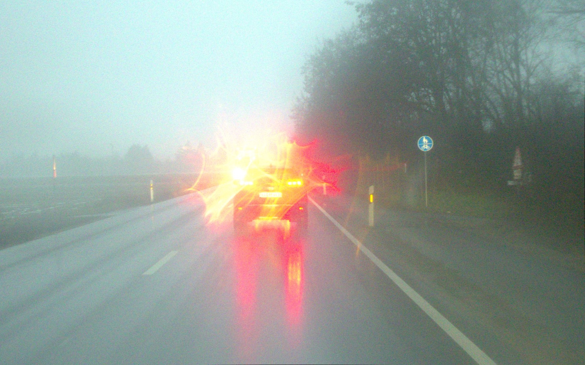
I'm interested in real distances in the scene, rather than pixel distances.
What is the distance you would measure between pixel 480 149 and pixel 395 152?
230 inches

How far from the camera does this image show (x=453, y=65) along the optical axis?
48314mm

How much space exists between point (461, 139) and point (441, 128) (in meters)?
0.90

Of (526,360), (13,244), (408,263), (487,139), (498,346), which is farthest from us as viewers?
(487,139)

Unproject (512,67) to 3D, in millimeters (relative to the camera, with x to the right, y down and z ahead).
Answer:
(9611, -4794, 45258)

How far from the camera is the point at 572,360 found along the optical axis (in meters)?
9.04

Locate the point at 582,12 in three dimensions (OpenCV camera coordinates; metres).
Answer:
(7.88, -4.47, 28.23)

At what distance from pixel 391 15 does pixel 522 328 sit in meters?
39.4

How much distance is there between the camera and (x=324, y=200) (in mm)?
23491

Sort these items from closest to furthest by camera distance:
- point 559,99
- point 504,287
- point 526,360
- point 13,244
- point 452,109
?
point 526,360
point 504,287
point 13,244
point 559,99
point 452,109

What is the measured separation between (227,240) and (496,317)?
12.5 meters

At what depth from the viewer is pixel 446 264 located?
57.4ft

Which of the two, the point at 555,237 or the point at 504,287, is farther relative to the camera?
the point at 555,237

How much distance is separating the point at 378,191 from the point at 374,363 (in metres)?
19.5

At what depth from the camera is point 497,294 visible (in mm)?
13357

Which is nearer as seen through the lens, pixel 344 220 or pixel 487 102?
pixel 344 220

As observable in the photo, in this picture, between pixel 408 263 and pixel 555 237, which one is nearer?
pixel 408 263

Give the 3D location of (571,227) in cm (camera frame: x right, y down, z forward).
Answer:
(651, 112, 2420)

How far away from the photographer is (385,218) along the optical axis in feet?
88.9

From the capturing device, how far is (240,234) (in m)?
23.4

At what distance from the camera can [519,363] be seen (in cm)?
870

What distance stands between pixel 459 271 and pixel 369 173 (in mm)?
10691

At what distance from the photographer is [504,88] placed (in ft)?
148
